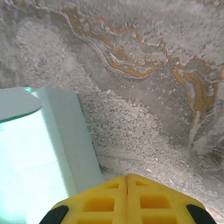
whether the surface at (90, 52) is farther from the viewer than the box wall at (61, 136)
yes

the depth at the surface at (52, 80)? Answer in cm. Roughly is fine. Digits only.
15

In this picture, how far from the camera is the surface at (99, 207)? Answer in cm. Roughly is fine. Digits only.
7

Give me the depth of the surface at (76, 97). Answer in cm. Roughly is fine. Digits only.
14

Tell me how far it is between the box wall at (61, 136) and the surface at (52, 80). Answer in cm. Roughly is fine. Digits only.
6

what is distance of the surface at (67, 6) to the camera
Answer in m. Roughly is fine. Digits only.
0.14

